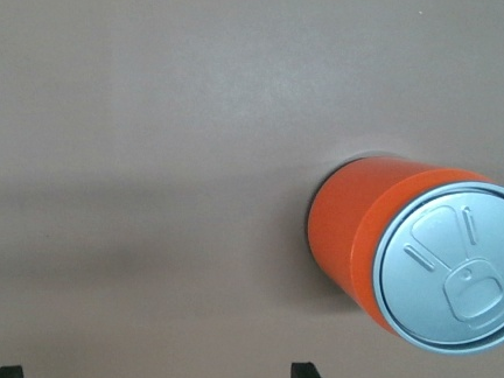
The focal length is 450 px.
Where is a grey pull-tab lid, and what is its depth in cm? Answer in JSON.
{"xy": [463, 259], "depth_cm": 40.8}
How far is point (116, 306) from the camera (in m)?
0.635
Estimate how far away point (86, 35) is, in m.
0.571
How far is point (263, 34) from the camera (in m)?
0.571
